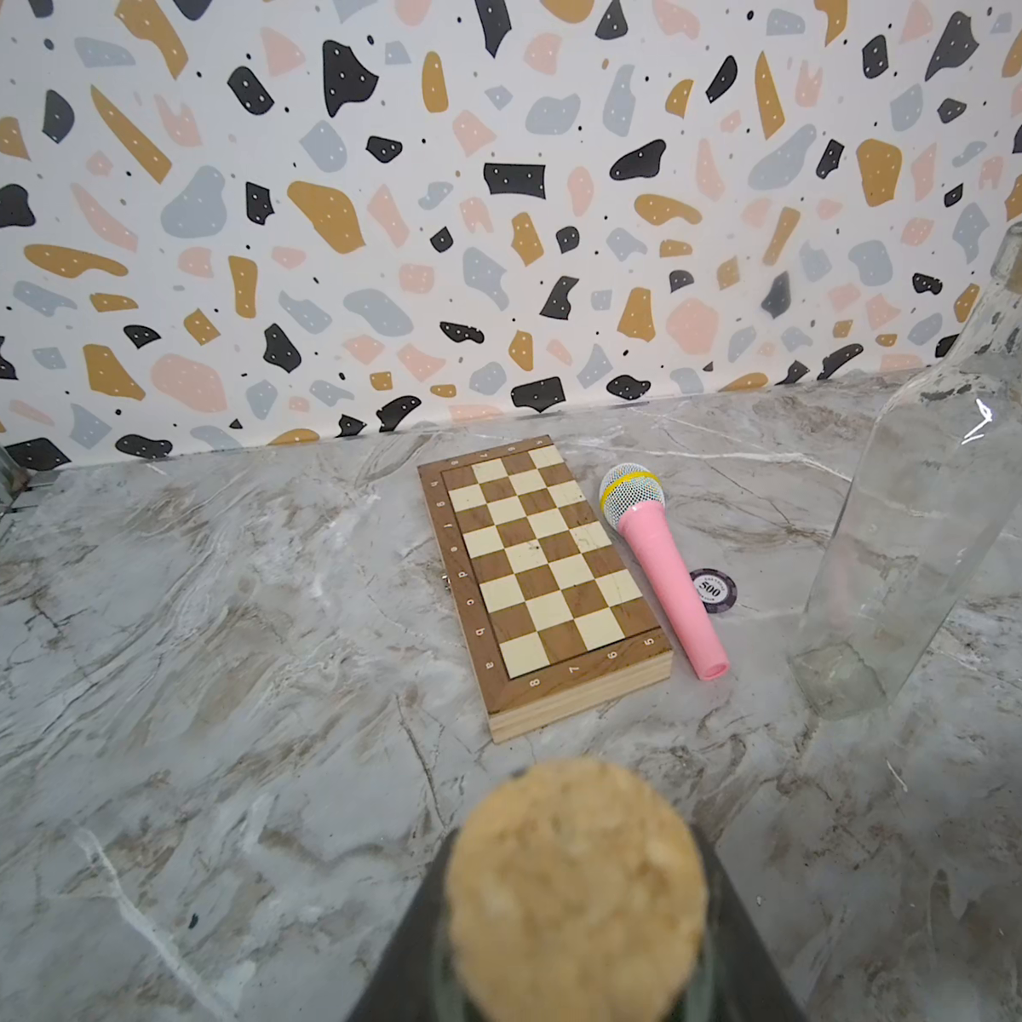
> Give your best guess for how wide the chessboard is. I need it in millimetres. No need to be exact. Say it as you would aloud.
one hundred nineteen millimetres
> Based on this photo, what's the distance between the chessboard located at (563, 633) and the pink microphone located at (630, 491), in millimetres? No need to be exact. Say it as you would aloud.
one hundred twenty-four millimetres
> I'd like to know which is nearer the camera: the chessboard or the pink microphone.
the chessboard
